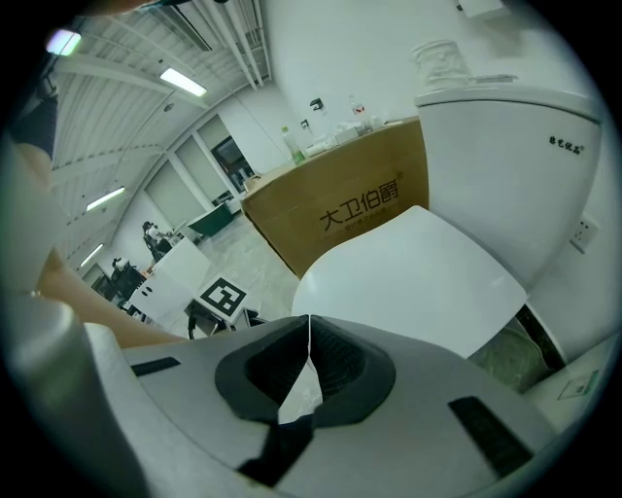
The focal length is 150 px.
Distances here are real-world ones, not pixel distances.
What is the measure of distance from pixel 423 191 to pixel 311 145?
57.2 cm

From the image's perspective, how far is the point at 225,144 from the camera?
3.030 meters

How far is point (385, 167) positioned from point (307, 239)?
409 mm

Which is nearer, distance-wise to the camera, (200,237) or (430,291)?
(430,291)

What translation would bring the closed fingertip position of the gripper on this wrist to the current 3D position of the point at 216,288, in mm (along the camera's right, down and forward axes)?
(-131, 11, 81)

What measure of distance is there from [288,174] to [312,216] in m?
0.174

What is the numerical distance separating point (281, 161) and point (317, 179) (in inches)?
136.68

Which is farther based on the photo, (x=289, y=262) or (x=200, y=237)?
(x=200, y=237)

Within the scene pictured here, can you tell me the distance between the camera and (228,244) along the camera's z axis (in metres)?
2.349

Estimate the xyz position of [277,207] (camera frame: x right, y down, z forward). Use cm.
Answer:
(-11.8, -13.2, 50.3)

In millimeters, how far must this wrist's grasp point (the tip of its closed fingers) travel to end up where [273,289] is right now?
1006

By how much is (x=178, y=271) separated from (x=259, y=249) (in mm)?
1303

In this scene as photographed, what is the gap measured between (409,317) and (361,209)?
0.433 metres

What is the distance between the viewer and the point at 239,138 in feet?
9.522

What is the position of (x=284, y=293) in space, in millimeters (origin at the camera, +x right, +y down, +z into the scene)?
(-180, 330, 957)

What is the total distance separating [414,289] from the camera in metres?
0.230

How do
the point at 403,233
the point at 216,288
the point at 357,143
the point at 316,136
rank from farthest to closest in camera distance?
the point at 316,136 → the point at 357,143 → the point at 403,233 → the point at 216,288

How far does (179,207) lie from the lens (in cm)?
345.2

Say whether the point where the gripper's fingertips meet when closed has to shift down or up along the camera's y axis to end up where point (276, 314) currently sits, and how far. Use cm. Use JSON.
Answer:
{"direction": "down", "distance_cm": 38.2}

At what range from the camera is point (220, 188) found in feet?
11.836

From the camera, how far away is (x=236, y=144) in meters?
2.967

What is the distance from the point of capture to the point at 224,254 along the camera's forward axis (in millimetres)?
2092

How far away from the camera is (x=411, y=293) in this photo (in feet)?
0.752

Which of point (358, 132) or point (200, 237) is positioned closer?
point (358, 132)

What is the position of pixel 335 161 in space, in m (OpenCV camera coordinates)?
(0.083, -0.273, 0.442)

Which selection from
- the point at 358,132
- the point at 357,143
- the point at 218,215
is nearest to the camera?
the point at 357,143

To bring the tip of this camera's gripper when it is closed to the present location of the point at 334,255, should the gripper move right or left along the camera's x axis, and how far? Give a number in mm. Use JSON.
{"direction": "right", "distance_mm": 71}
